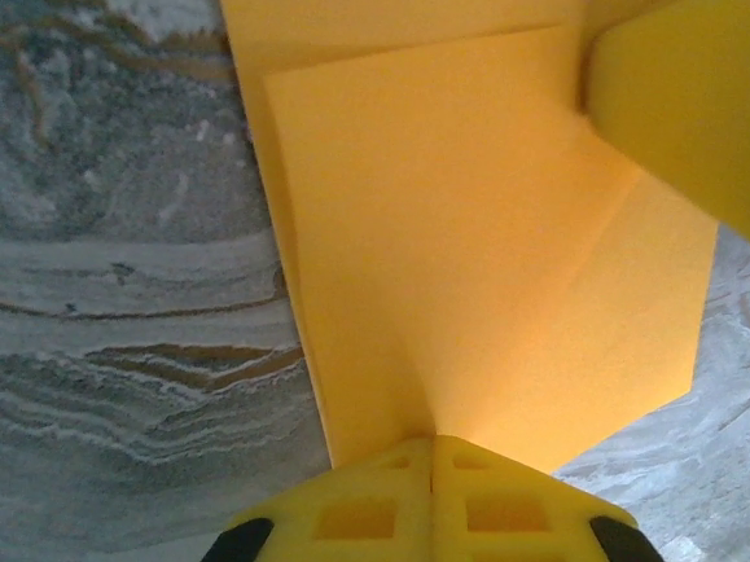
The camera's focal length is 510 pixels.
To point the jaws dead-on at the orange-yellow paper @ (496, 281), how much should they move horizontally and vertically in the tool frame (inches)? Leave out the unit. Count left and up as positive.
(-0.5, 1.3)
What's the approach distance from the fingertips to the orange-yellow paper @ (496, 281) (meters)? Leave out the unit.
0.010
